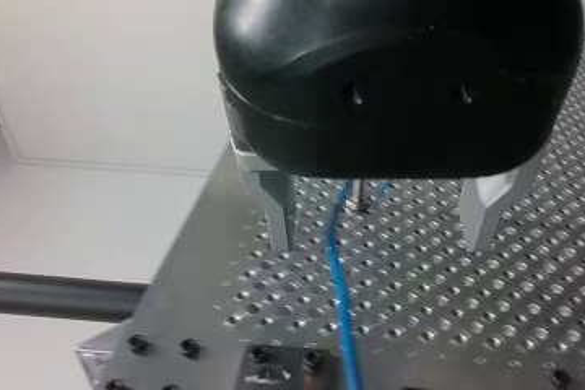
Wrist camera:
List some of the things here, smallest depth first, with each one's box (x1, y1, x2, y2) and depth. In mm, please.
- black bolt: [302, 351, 323, 374], 276 mm
- black bolt: [249, 346, 271, 364], 280 mm
- black bolt: [180, 338, 202, 359], 285 mm
- black bolt: [127, 335, 151, 356], 285 mm
- blue cable: [327, 180, 362, 390], 288 mm
- metal post: [349, 180, 367, 213], 402 mm

